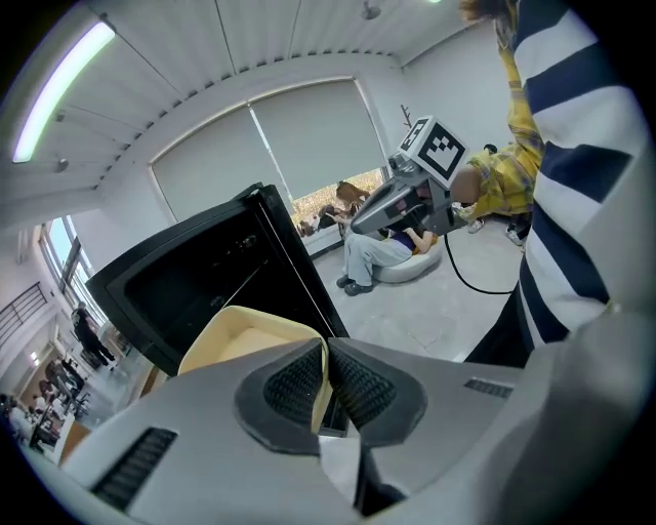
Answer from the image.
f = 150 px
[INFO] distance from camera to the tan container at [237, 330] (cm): 15
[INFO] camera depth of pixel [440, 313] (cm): 87
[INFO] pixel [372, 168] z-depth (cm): 235
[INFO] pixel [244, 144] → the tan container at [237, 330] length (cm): 249
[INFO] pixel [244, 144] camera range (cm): 166
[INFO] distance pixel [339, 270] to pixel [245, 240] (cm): 158
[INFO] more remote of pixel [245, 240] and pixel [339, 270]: pixel [339, 270]
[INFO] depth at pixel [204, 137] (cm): 143
